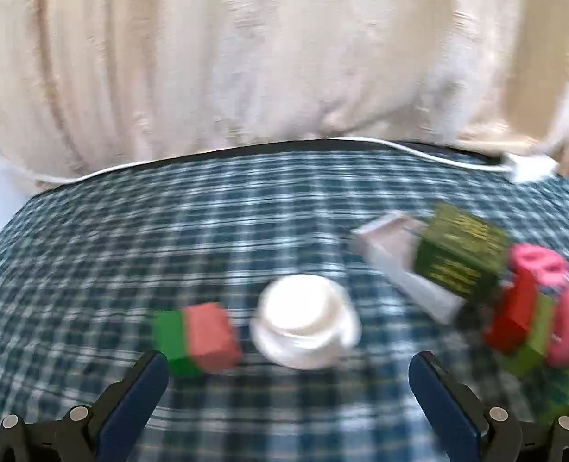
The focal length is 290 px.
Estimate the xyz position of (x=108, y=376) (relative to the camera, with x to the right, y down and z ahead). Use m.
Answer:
(-0.121, 0.094, 0.149)

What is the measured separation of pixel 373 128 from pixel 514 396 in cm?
42.3

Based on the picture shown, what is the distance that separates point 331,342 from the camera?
160 millimetres

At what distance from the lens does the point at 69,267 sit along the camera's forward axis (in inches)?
9.69

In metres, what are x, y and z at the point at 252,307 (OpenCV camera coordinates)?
(-0.023, 0.053, 0.195)

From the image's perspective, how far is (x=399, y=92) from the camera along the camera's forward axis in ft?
1.20

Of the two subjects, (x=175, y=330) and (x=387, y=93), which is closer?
(x=175, y=330)

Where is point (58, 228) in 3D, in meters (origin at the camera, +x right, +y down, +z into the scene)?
(-0.324, -0.016, 0.317)

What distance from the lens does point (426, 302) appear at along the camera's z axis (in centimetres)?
17.1

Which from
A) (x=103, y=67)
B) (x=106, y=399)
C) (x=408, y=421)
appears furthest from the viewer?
(x=103, y=67)

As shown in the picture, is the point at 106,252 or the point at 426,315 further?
the point at 106,252

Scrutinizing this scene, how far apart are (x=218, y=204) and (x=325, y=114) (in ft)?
0.78

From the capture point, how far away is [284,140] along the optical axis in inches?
18.09

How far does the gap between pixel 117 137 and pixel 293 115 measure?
308 mm

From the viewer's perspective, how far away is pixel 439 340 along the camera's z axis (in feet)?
0.52

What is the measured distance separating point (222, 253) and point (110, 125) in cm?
35.7

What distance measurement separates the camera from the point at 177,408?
0.13m

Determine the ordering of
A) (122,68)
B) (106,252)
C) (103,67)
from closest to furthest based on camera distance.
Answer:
(106,252), (103,67), (122,68)

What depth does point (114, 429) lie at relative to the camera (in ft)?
0.18

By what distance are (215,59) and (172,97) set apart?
92 millimetres

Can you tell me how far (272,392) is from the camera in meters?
0.14

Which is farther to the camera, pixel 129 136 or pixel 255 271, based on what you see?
pixel 129 136

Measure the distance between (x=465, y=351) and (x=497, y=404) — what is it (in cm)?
4.4
